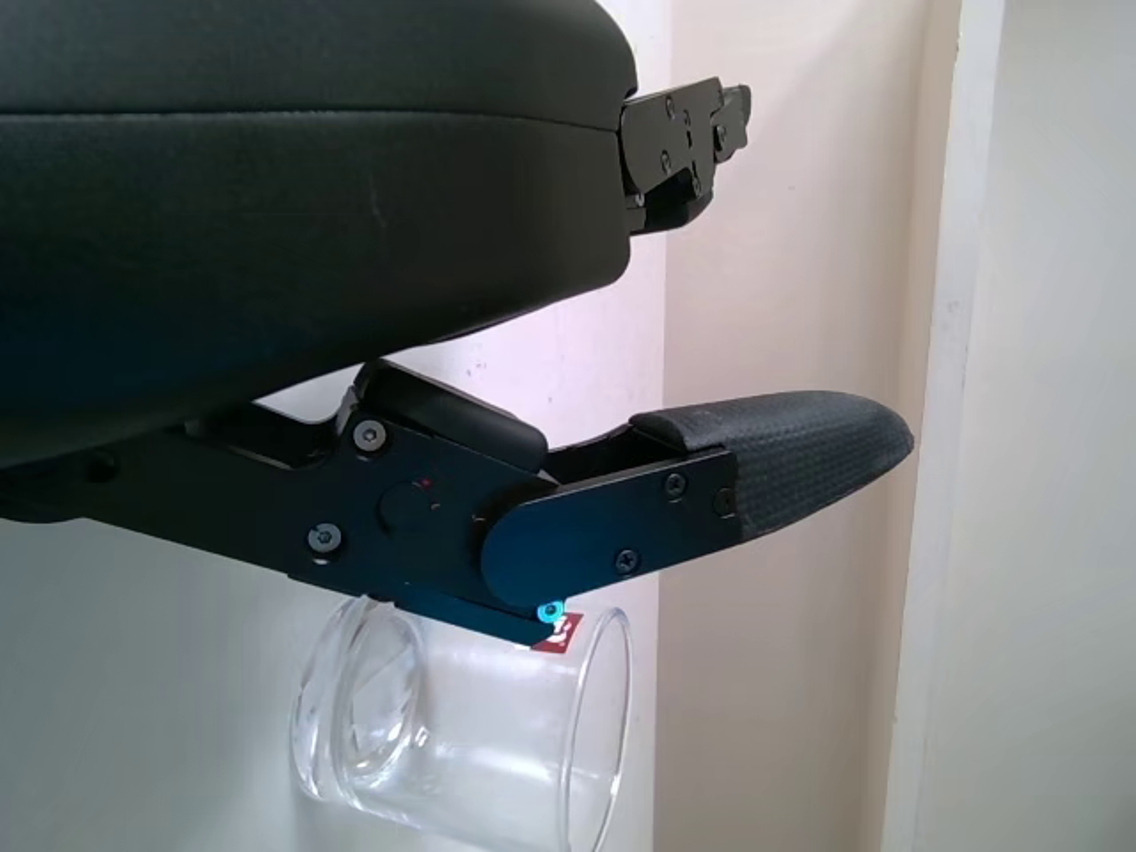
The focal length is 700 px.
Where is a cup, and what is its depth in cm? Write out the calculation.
Pixel: (444, 728)
Endpoints: (292, 719), (625, 733)
Size in pixels = √((625 - 292)² + (733 - 719)²) = 333 px
Real size ≈ 7.1 cm
Distance from the camera = focal length × real size / size in pixels = 700 × 7.1 / 333 = 14.9 cm
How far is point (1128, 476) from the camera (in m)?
0.33
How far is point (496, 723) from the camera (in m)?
0.14
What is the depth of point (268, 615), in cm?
13.7
